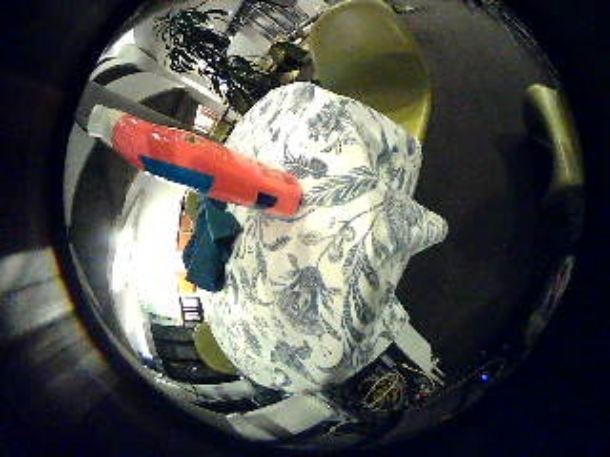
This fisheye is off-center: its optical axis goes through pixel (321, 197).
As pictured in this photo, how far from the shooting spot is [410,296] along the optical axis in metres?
0.615

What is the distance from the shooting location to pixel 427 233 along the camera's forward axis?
0.216 metres

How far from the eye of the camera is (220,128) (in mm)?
2477

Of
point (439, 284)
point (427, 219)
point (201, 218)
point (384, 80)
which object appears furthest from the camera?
point (439, 284)

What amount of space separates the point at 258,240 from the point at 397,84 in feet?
2.024

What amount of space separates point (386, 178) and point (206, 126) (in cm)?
547.3

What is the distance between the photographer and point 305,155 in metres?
0.191

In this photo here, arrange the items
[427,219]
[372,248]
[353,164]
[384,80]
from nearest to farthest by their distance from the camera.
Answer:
[372,248], [353,164], [427,219], [384,80]

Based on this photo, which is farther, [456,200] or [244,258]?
[456,200]

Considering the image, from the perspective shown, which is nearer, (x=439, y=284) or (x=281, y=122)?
(x=281, y=122)

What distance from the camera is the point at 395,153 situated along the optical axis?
29.0 centimetres

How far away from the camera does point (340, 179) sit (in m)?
0.147

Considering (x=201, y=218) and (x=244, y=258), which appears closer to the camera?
(x=244, y=258)

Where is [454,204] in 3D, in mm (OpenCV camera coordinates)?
(723, 77, 626)

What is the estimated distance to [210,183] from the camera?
88mm

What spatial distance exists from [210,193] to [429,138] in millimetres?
1111

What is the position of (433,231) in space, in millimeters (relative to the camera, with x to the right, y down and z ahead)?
(225, 84, 247)

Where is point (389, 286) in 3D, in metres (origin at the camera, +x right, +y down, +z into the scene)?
(0.080, 0.119, 0.149)

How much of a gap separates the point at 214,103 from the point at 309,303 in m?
5.632

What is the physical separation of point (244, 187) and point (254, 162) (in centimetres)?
3.8

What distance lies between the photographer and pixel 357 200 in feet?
0.426

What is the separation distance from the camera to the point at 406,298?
24.54 inches

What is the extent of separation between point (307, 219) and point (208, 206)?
26.8 cm
